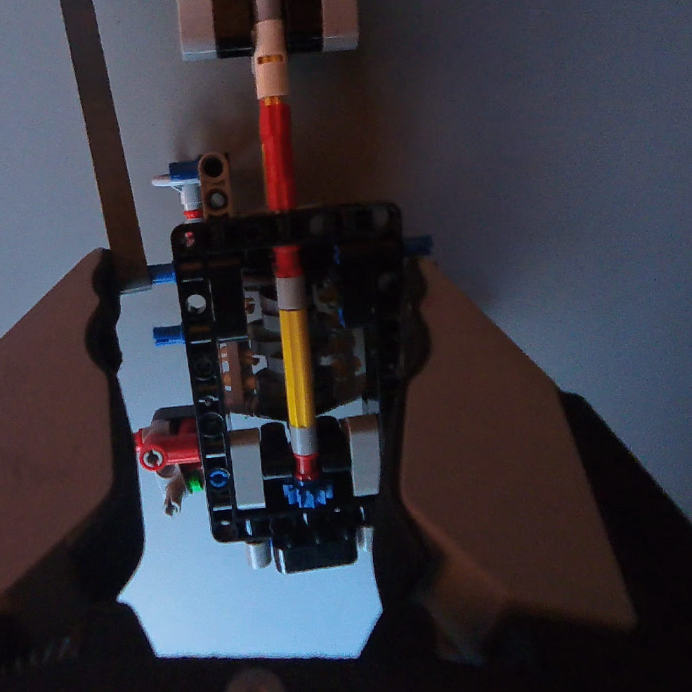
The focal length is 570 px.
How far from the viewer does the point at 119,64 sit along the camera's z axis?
16.3 cm

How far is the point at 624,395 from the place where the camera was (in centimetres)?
20.9

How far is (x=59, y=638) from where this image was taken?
0.217 ft

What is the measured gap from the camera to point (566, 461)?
0.09 metres

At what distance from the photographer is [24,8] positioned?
15.5 cm

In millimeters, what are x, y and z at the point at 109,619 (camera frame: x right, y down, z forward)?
(-26, 28, 58)

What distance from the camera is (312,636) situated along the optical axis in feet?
0.80

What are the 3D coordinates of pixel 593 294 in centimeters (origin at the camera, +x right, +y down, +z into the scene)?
(7.6, -1.8, 19.6)

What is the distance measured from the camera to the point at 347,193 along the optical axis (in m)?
0.18

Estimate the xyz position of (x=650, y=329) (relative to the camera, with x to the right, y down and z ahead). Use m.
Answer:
(0.094, -0.007, 0.200)

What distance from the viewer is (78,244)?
0.18 metres

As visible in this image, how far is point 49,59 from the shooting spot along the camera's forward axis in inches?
6.34
